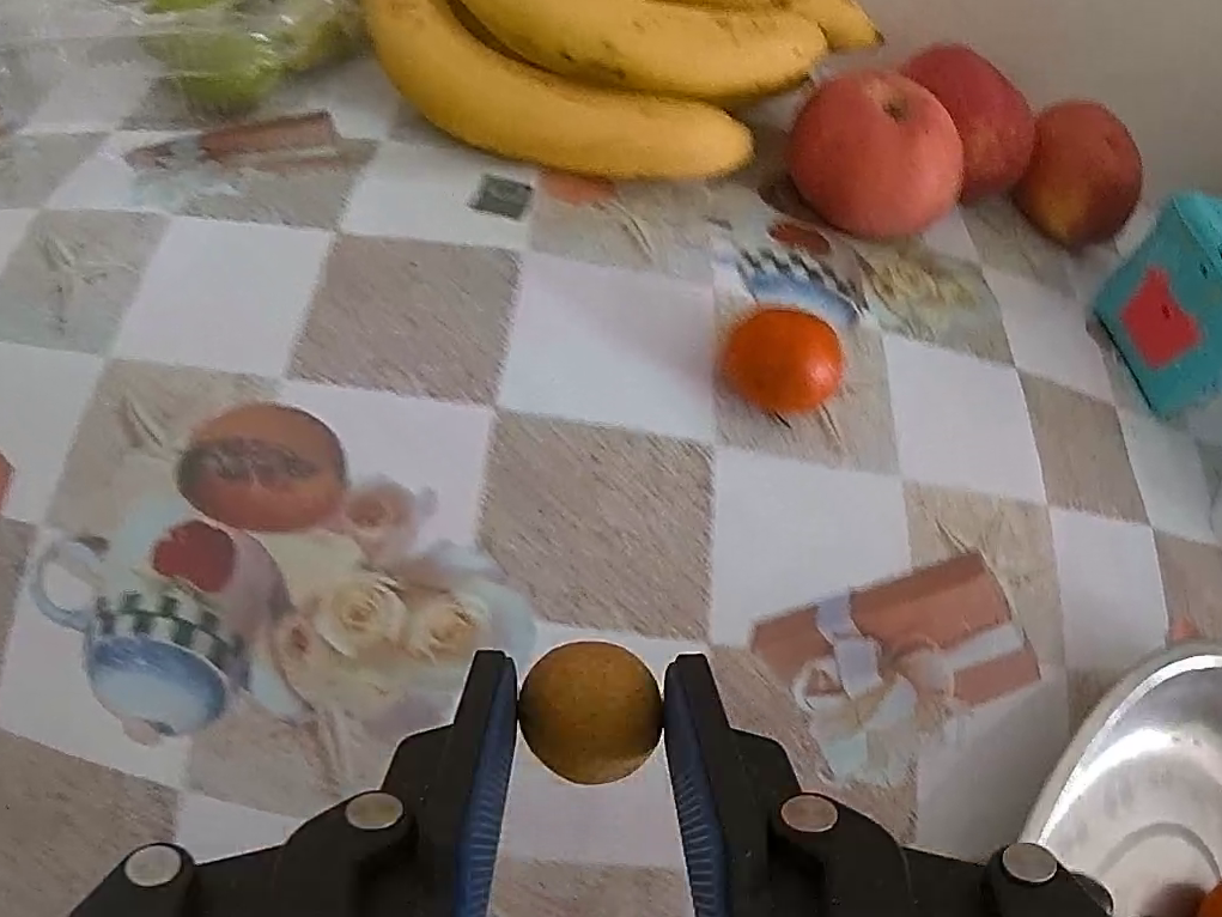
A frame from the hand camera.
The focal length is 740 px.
Q: Which direction, right or left, would a robot push the small orange @ <784, 363> to get it to the small yellow fruit @ <591, 703>?
A: left
Q: Would the small orange @ <784, 363> turn out too wide for fingers spreading to 0.9 inches?
A: yes
Q: To reach the small yellow fruit @ <591, 703>, which is stationary, would the small orange @ <784, 363> move closer to the camera or farther from the camera?
A: closer
Q: with the small yellow fruit @ <591, 703> as reference, is the small orange @ <784, 363> up or down in the image
A: up
